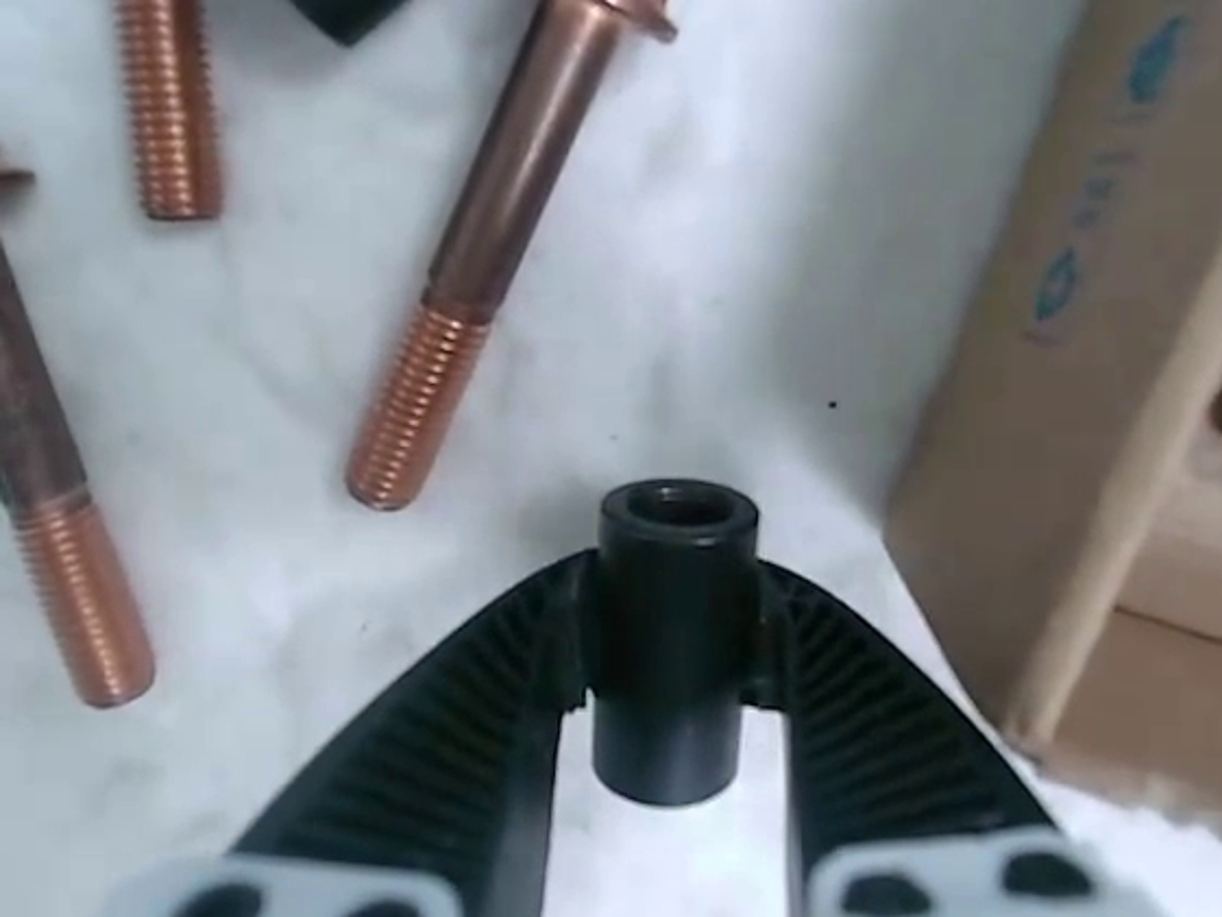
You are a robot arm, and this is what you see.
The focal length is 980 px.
The physical width of the black sleeve seen at 671,634 comes out to 1.0 inches.
The camera sees the box seen at 1131,308 at a depth of 3.4 inches.
The object referred to as the black sleeve seen at 671,634 is roughly 1.6 inches long.
